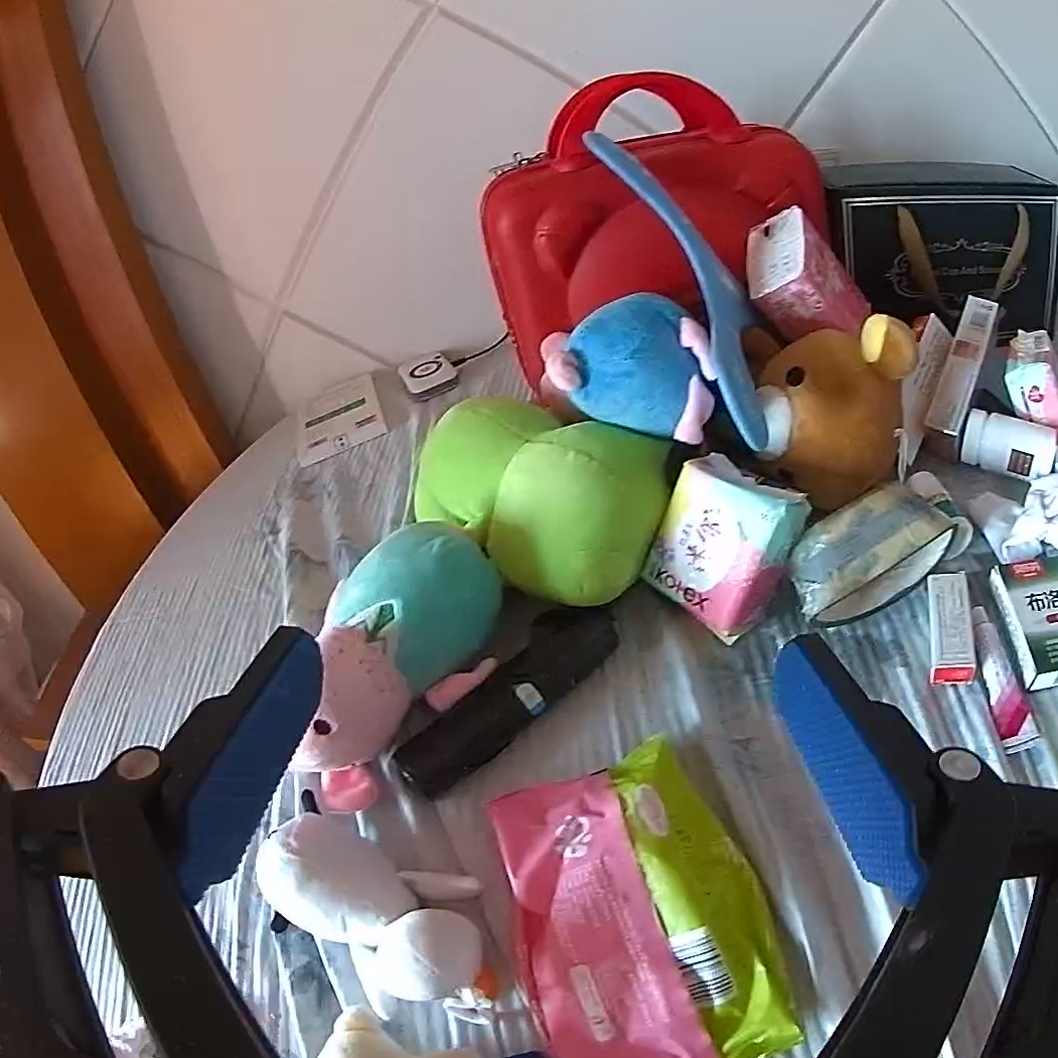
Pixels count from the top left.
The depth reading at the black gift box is 43 centimeters.
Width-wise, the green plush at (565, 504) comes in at 10 centimeters.
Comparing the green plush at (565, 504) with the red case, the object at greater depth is the red case.
